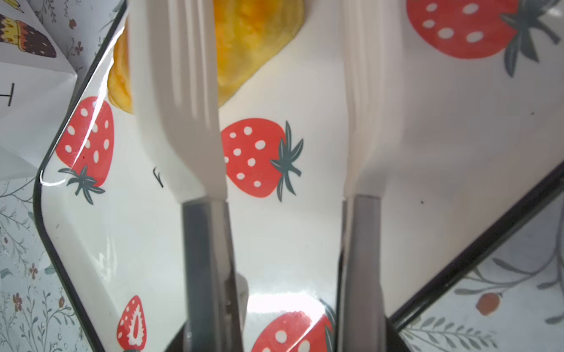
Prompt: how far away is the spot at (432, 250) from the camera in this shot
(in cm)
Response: around 13.8 centimeters

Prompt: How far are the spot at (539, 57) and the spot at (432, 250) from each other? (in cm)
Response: around 9.2 centimeters

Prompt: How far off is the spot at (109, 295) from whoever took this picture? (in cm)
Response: around 24.5 centimeters

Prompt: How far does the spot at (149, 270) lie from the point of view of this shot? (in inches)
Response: around 8.9 inches

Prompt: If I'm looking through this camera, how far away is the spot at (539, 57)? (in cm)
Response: around 11.4 centimeters

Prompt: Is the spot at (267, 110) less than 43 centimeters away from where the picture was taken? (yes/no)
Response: yes

